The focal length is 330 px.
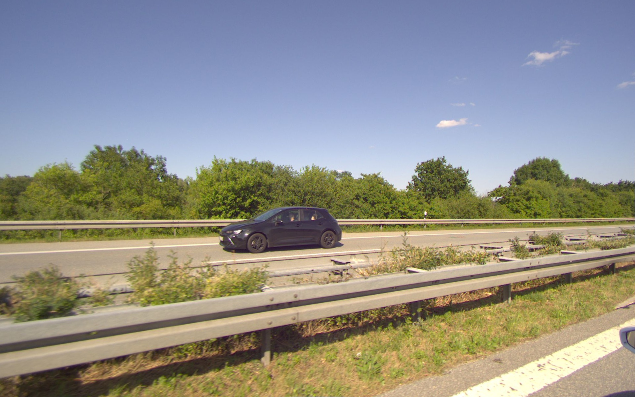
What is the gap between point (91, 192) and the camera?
17882 mm

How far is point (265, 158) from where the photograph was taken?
23596 millimetres

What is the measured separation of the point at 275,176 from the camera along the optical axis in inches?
846

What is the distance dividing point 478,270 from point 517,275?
898mm

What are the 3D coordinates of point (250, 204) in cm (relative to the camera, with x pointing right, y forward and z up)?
(-437, 2059, -24)

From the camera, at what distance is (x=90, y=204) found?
16.8 metres

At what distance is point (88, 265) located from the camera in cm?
784

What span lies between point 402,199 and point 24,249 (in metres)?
22.0

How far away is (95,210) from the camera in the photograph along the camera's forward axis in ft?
55.4

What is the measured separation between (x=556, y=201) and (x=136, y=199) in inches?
1659

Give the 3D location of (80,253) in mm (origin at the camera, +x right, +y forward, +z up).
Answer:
(-6728, 9162, -1426)

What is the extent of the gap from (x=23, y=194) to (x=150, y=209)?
6325 mm

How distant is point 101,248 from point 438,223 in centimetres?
1976

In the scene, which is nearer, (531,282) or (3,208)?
(531,282)

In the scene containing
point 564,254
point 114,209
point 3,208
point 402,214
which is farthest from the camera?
point 402,214

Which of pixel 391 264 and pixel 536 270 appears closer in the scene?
pixel 391 264

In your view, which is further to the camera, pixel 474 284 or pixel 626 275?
pixel 626 275

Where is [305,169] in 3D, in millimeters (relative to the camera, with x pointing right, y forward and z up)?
(-1031, 23803, 2232)

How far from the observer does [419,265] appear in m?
4.24

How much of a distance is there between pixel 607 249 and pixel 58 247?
1425cm

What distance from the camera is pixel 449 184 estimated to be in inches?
1749

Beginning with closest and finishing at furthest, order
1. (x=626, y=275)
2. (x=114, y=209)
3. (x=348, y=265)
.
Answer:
(x=348, y=265) → (x=626, y=275) → (x=114, y=209)

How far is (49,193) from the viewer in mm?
16355
